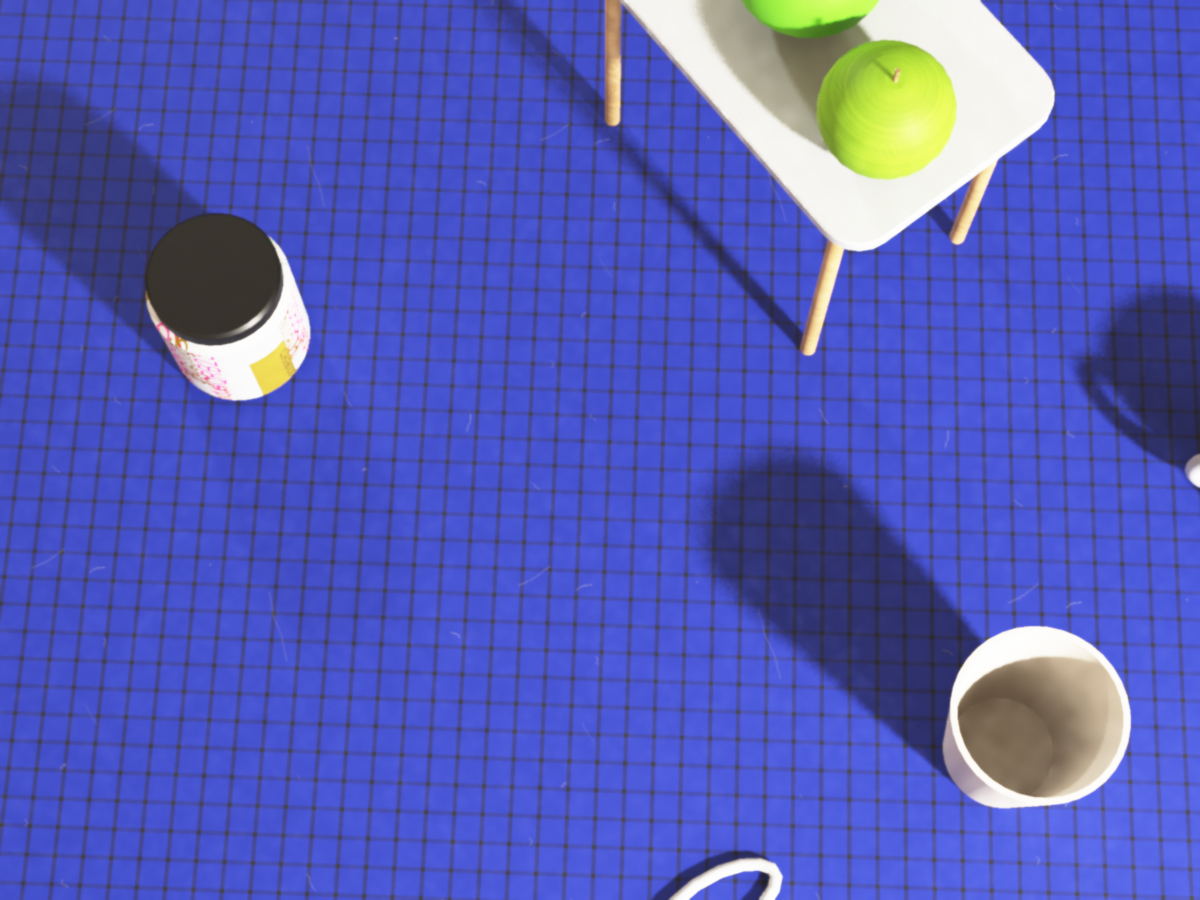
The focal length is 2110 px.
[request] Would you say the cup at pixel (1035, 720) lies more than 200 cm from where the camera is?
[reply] No.
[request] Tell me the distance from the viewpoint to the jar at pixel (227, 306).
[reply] 116.1 cm.
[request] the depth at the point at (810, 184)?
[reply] 107.2 cm.
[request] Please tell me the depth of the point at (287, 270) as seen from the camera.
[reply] 118.8 cm.
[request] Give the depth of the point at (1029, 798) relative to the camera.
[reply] 106.8 cm.
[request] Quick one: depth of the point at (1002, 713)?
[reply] 119.3 cm.
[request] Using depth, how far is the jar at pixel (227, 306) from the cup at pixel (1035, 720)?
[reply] 50.7 cm.
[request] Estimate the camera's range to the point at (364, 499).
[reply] 123.5 cm.
